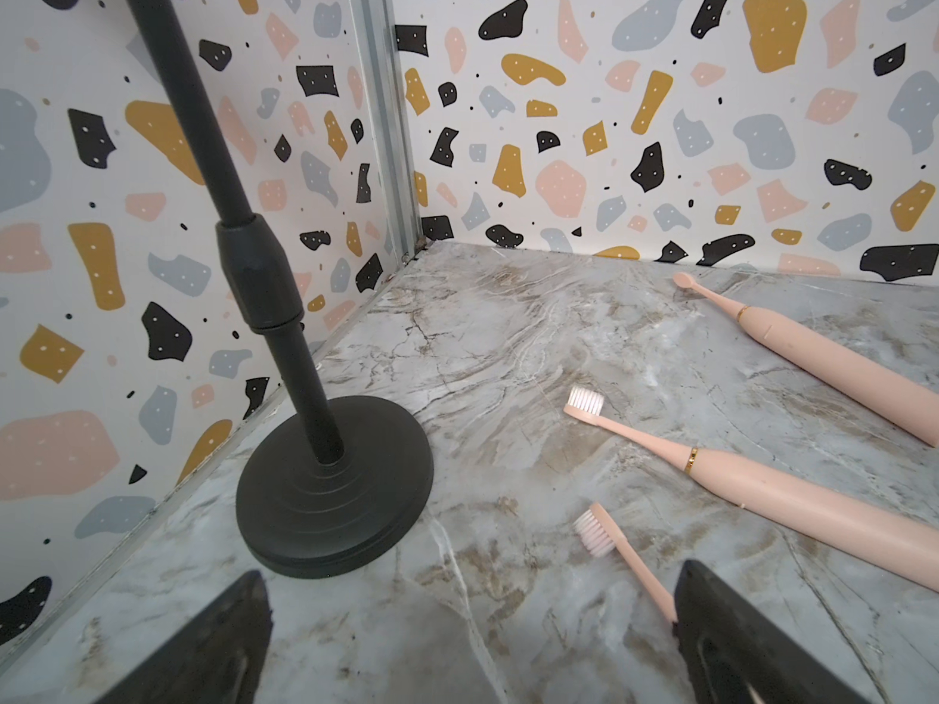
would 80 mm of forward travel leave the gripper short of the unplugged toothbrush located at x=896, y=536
Nope
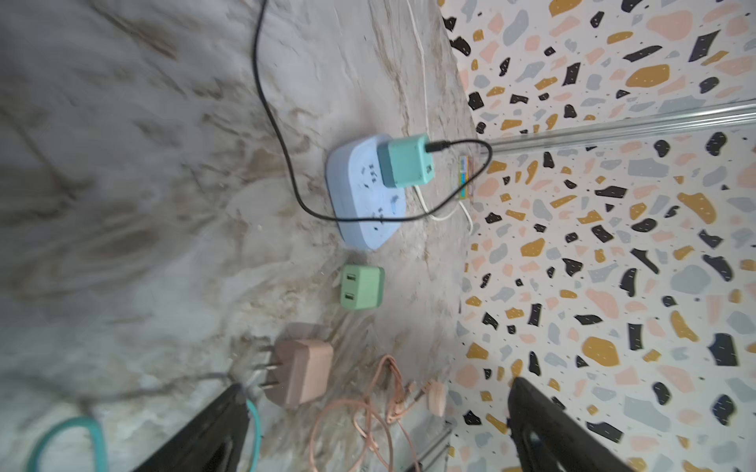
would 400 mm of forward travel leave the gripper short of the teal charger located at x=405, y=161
Nope
